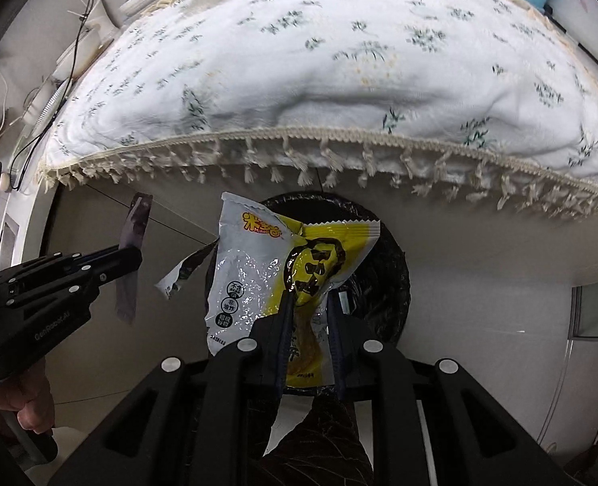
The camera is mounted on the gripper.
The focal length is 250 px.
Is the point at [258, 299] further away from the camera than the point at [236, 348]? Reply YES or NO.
YES
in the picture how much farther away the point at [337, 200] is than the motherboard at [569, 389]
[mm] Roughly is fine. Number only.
Can't see any motherboard
